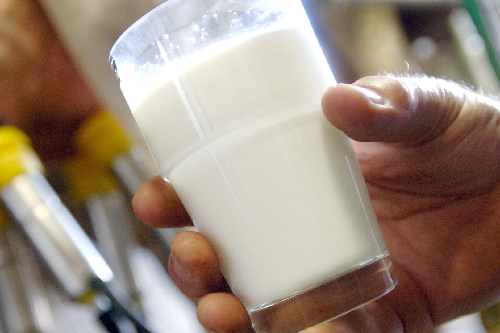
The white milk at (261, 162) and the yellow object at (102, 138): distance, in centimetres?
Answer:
20.2 centimeters
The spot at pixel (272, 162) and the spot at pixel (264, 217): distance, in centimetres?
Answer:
2.3 centimeters
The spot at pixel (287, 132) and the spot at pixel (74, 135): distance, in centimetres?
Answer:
23.7 centimeters
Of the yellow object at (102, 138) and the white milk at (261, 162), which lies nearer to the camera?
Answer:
The white milk
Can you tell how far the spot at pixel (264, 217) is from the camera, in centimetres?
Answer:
26.1 centimeters
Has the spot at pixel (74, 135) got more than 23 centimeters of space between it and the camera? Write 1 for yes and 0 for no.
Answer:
1
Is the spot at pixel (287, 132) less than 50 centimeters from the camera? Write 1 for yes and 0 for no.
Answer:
1
